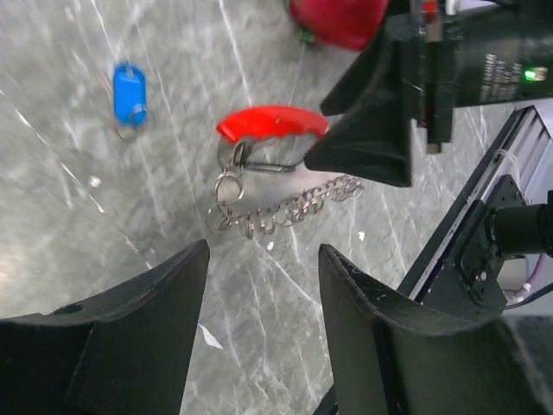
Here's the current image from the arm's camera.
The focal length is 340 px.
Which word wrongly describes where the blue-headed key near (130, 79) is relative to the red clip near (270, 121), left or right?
right
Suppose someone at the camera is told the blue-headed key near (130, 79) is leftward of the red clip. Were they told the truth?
yes
